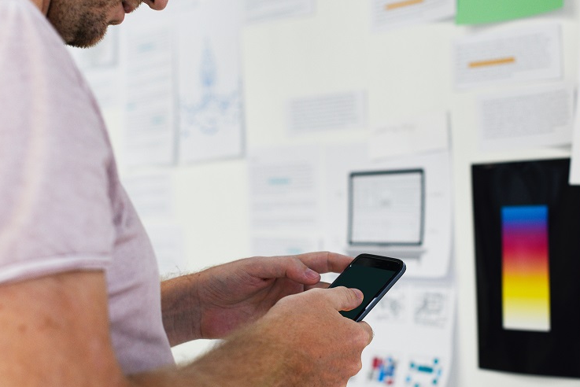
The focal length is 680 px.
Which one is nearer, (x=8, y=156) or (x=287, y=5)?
(x=8, y=156)

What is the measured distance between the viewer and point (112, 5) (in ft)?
2.09

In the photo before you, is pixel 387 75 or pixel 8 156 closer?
pixel 8 156

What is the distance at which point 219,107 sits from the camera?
1.28 meters

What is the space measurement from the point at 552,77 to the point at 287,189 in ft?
1.56

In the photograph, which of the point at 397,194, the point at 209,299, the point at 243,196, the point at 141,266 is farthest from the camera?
the point at 243,196

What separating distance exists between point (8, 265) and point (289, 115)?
85cm

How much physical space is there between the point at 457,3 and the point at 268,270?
1.64 ft

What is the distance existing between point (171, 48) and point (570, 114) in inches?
31.1

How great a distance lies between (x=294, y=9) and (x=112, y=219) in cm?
80

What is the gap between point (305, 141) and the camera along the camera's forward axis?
1.16 meters

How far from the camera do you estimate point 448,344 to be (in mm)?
986

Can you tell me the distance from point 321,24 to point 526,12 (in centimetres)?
35

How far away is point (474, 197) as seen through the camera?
0.97m

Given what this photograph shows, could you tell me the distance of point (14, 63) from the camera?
39 cm

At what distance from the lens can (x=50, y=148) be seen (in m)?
0.38

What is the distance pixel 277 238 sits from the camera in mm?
1194

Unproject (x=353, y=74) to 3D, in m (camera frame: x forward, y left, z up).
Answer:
(1.10, -0.10, 0.19)

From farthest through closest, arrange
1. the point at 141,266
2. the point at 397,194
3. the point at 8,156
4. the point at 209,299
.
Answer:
the point at 397,194 > the point at 209,299 > the point at 141,266 > the point at 8,156

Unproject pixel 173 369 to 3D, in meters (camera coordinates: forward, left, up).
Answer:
(0.46, 0.08, -0.12)

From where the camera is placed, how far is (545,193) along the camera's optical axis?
0.90 m

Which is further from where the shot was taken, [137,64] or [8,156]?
[137,64]

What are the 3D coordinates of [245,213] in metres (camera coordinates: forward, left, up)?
(1.25, 0.08, -0.04)
